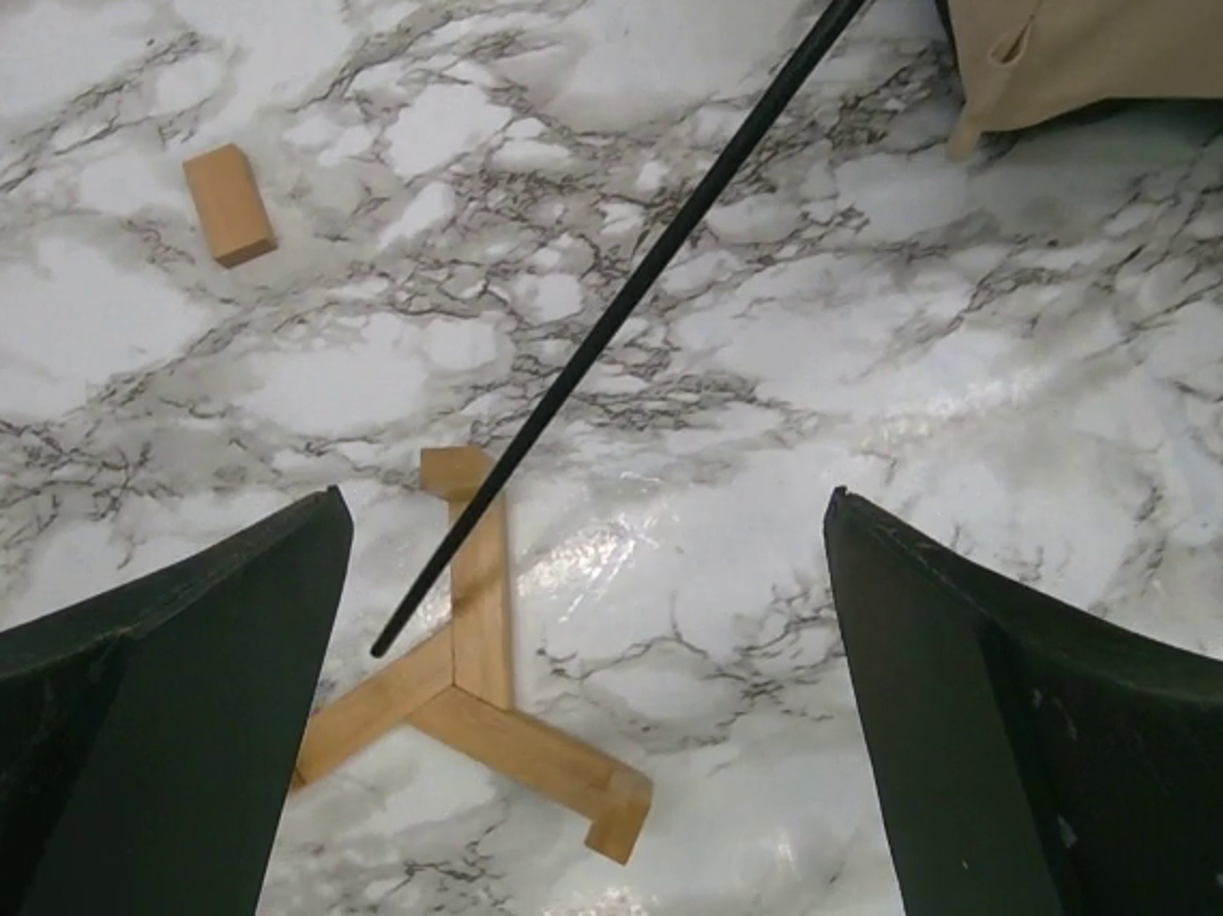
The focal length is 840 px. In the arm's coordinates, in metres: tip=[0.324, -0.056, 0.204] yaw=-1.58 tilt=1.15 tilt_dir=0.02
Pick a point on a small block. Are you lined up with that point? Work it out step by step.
Small block: at (230, 204)
Going straight down, the gripper lands at: (636, 586)
Error right in the picture: about -0.175 m
Error up in the picture: about 0.162 m
Picture right, in the arm's axes = (cos(yaw), sin(yaw)) = (cos(-1.58), sin(-1.58)) = (-0.009, -1.000)
Picture up, in the arm's axes = (-sin(yaw), cos(yaw)) = (1.000, -0.009)
Move = error right * picture right + error up * picture up = -0.175 * (-0.009, -1.000) + 0.162 * (1.000, -0.009) = (0.164, 0.174) m
Target = tip + move = (0.324, -0.056) + (0.164, 0.174) = (0.488, 0.118) m
Distance to move = sqrt(0.164^2 + 0.174^2) = 0.239 m
Lined up (within 0.02 m)? 0.239 >= 0.02, so no
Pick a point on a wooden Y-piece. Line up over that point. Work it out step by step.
Wooden Y-piece: at (466, 681)
Going straight down, the gripper lands at: (636, 586)
Error right in the picture: about -0.063 m
Error up in the picture: about -0.035 m
Picture right, in the arm's axes = (cos(yaw), sin(yaw)) = (cos(-1.58), sin(-1.58)) = (-0.009, -1.000)
Picture up, in the arm's axes = (-sin(yaw), cos(yaw)) = (1.000, -0.009)
Move = error right * picture right + error up * picture up = -0.063 * (-0.009, -1.000) + (-0.035) * (1.000, -0.009) = (-0.034, 0.063) m
Target = tip + move = (0.324, -0.056) + (-0.034, 0.063) = (0.290, 0.007) m
Distance to move = sqrt((-0.034)^2 + 0.063^2) = 0.072 m
Lined up before moving (within 0.02 m)? 0.072 >= 0.02, so no
